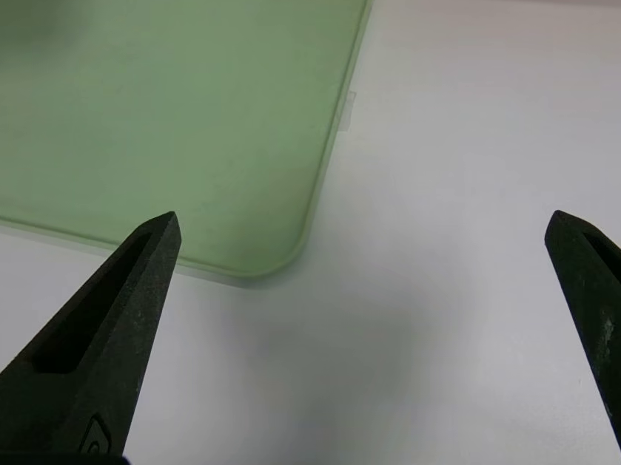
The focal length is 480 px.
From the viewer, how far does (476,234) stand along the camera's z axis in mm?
271

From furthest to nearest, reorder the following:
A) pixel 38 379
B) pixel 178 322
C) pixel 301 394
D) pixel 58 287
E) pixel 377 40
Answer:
pixel 377 40 → pixel 58 287 → pixel 178 322 → pixel 301 394 → pixel 38 379

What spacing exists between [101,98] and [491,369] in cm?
31.3

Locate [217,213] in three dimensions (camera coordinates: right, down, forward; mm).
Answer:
(-58, -12, 301)

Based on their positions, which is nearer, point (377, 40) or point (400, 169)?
point (400, 169)

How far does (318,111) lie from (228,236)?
100mm

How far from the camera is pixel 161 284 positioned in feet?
0.359

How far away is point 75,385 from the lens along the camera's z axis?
0.071m

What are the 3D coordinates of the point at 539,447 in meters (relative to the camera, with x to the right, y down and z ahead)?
(0.112, 0.105, 0.228)

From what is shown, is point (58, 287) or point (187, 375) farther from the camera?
point (58, 287)

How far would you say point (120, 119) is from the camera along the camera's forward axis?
33.9cm

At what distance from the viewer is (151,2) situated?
374 mm

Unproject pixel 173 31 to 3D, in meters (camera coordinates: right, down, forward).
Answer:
(-0.101, -0.148, 0.360)

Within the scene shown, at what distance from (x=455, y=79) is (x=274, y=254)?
0.530 feet

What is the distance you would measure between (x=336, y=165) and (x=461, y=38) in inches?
4.84

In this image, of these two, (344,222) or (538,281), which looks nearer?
(538,281)

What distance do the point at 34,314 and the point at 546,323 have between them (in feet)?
0.984

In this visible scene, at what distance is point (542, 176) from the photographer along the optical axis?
277mm

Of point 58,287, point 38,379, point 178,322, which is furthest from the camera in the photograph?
point 58,287

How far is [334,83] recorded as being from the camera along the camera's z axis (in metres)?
0.320

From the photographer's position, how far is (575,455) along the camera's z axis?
8.82 inches

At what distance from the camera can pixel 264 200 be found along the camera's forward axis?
0.299m

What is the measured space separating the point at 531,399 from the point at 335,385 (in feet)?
0.327
